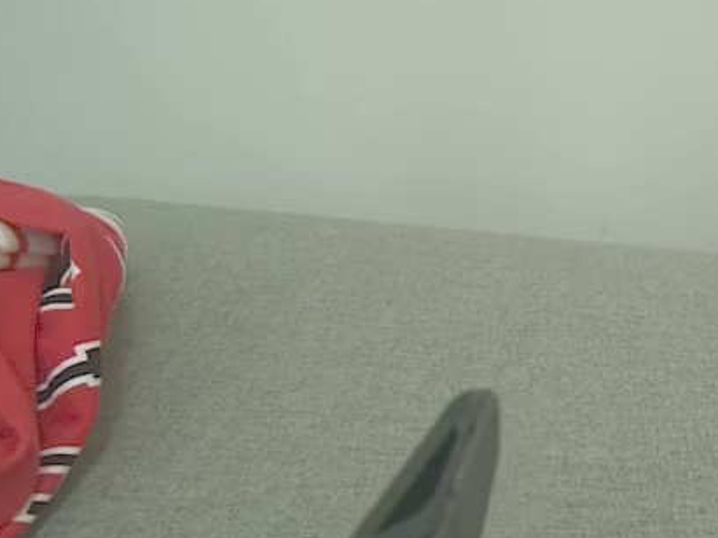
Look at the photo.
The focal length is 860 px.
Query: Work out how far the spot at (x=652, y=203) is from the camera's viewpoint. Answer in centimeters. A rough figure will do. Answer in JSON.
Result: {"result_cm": 58}
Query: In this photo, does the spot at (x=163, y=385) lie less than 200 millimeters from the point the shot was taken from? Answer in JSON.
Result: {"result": false}
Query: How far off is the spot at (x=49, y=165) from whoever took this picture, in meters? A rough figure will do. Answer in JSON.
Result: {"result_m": 0.64}
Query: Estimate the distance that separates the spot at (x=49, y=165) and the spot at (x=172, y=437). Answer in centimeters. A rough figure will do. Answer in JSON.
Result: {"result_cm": 40}
